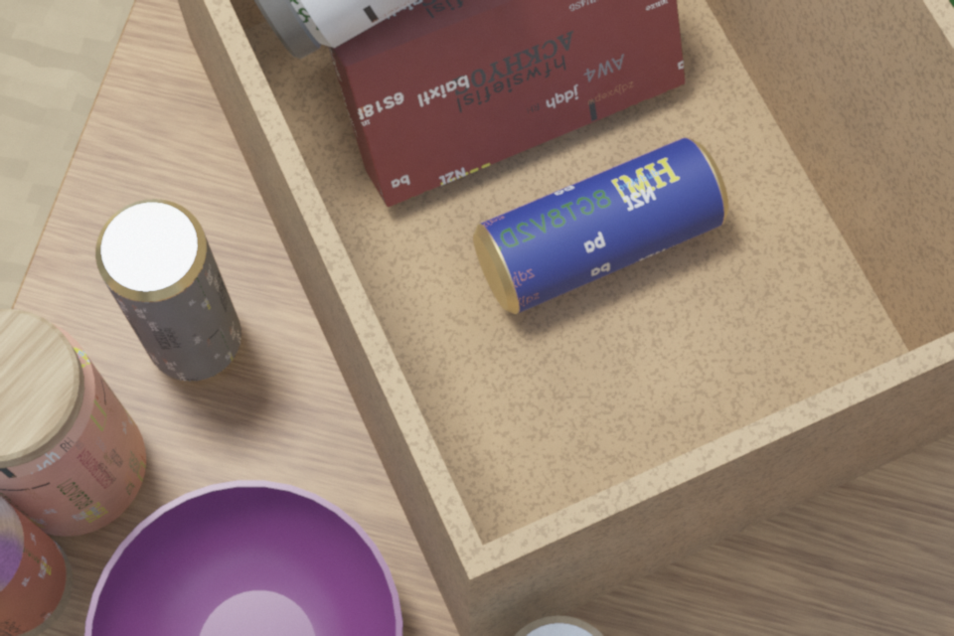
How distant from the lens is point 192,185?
0.92 m

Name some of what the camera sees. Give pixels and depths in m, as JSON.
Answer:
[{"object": "can", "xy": [600, 225], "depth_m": 0.848}]

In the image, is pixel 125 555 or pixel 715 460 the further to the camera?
pixel 125 555

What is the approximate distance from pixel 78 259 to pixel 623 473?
12.92 inches

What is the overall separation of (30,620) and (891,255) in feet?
1.59

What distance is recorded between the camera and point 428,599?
835 millimetres

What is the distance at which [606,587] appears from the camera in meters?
0.81

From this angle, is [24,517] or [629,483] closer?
[629,483]

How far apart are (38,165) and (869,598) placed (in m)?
1.16

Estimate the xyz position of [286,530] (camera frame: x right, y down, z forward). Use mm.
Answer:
(-98, 110, 825)

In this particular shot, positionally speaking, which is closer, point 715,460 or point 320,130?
point 715,460

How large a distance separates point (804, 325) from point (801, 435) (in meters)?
0.24

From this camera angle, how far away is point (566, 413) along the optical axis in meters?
0.87

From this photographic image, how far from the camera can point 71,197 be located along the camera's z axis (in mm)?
912

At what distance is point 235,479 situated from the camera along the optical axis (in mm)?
856

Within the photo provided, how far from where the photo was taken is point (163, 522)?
0.80m

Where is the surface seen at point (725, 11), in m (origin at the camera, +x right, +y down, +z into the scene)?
(0.145, -0.179, 0.930)

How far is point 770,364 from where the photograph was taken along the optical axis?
877 mm
